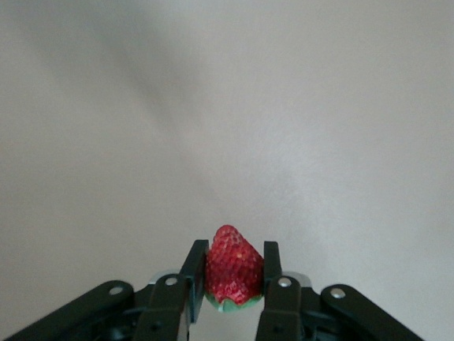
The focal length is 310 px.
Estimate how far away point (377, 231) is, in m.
0.38
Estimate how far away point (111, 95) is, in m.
0.29
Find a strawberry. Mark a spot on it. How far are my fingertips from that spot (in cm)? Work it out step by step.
Where the fingertips would meet: pixel (235, 270), depth ~ 16.4 cm
Strawberry: pixel (233, 267), depth ~ 13.6 cm
Ahead = object depth - fingertip depth = 13.6 - 16.4 = -2.8 cm
Right of the fingertips ~ 0.1 cm
Down from the fingertips ~ -1.2 cm
Total distance = sqrt(ahead**2 + right**2 + down**2) = sqrt((-2.8)**2 + 0.1**2 + (-1.2)**2) = 3.0 cm
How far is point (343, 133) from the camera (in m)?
0.33
